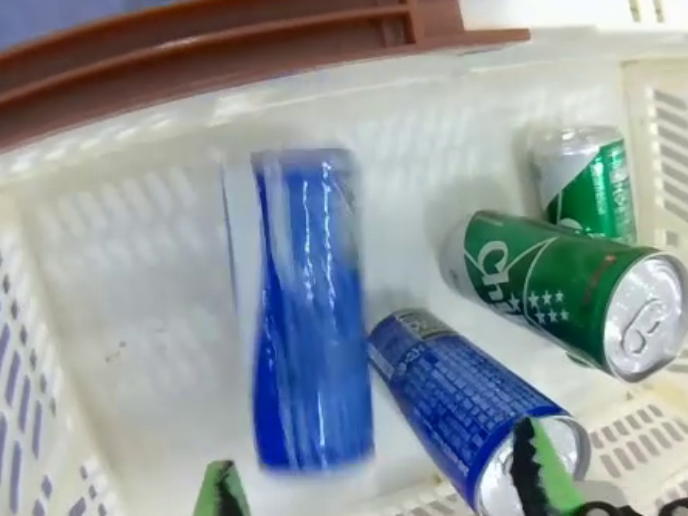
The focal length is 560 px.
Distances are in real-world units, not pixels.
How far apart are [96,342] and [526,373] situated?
25.3 cm

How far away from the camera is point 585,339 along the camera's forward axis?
0.192 metres

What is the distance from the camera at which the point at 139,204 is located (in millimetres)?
254

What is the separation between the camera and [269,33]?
6.9 centimetres

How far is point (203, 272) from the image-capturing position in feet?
0.882

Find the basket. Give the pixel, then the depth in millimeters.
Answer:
(156, 59), 67 millimeters

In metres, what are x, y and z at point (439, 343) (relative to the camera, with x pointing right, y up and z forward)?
(0.045, -0.040, 0.255)

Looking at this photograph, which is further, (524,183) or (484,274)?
(524,183)

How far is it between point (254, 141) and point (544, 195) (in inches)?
6.11

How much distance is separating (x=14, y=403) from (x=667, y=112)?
37.0 centimetres

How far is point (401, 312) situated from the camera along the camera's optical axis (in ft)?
0.979

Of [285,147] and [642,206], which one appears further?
[642,206]

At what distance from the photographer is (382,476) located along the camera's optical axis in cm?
31.9

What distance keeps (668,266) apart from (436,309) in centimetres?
14.4

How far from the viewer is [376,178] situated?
0.932 ft

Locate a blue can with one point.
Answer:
[302, 314]

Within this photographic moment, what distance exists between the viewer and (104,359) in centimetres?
26.1

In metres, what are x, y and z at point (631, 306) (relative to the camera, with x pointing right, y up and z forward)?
(0.104, -0.016, 0.184)

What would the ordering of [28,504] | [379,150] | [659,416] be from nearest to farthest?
[28,504] < [379,150] < [659,416]
